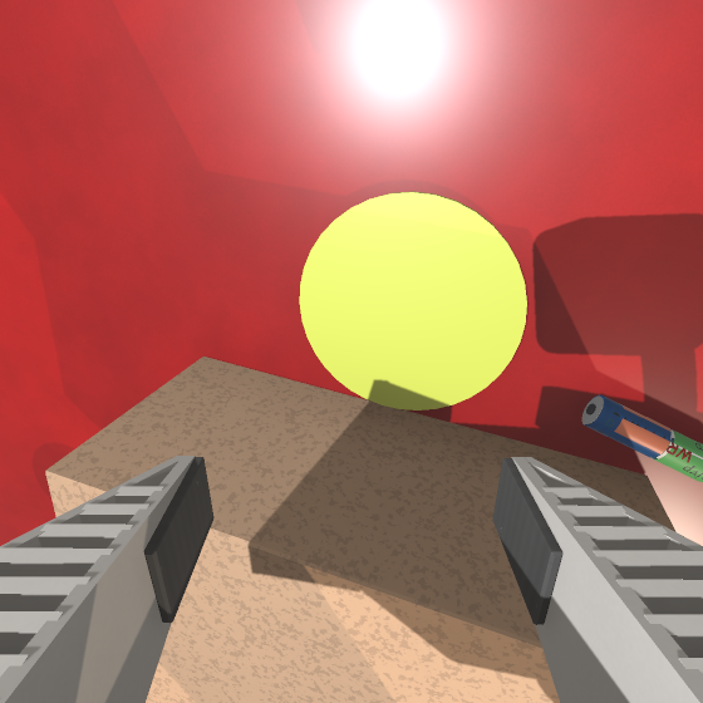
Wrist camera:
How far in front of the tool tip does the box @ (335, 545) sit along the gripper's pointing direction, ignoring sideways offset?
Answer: ~23 millimeters
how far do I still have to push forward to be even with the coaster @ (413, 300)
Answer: ~99 millimeters
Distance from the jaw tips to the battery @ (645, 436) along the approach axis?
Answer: ~66 millimeters
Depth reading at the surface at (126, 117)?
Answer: ~189 millimeters
